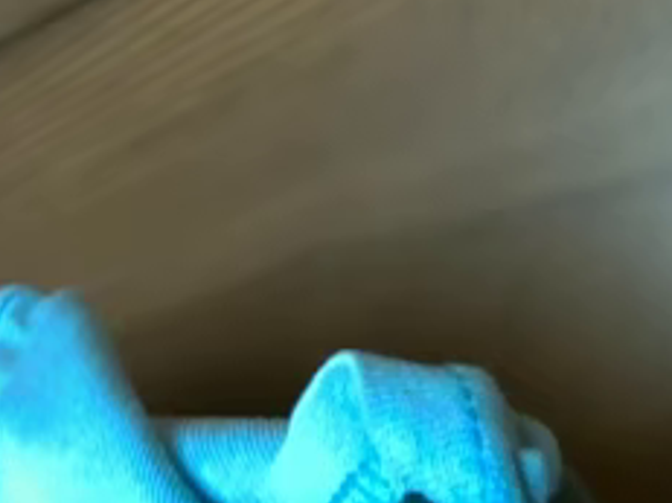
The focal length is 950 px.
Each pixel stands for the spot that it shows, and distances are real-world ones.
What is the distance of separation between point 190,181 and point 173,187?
11 millimetres

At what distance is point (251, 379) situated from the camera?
43.6 cm

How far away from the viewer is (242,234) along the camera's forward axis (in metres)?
0.440

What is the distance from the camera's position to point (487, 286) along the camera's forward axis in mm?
374

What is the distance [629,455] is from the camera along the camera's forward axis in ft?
1.120

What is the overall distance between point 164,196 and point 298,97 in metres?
0.086

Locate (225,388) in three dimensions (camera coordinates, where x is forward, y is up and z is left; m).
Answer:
(0.443, -0.060, 0.047)

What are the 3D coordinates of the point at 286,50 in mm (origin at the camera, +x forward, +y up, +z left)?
(430, 91, 21)

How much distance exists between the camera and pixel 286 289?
426 millimetres

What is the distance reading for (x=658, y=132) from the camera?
336mm

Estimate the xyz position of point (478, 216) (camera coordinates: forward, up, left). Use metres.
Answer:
(0.376, 0.014, -0.058)

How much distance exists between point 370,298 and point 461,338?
4.5 cm

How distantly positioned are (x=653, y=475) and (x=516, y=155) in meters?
0.131

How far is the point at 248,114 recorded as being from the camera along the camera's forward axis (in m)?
0.440

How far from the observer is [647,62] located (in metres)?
0.339

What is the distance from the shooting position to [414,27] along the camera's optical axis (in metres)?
0.394
